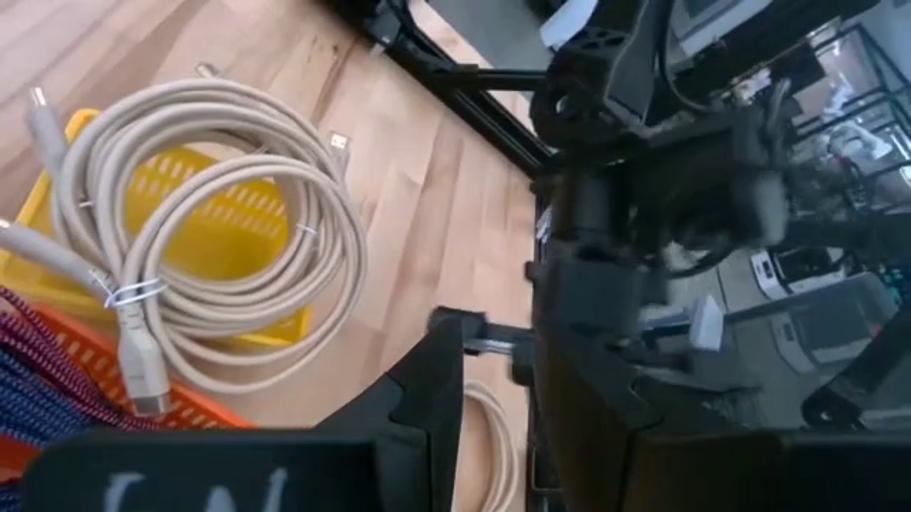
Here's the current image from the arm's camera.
Estimate the distance between the camera and the yellow basket at (229, 239).
~13.4 inches
can u tell if the orange basket at (197, 413) is left or right of gripper
left
sideways offset the yellow basket at (229, 239) vs gripper
left 7.1 inches
In the wrist camera, up or down from the end effector centerline, how far is the orange basket at (197, 413)?
down 4.1 inches
How far is the orange basket at (197, 413) from me, looking through this camera?
~9.6 inches
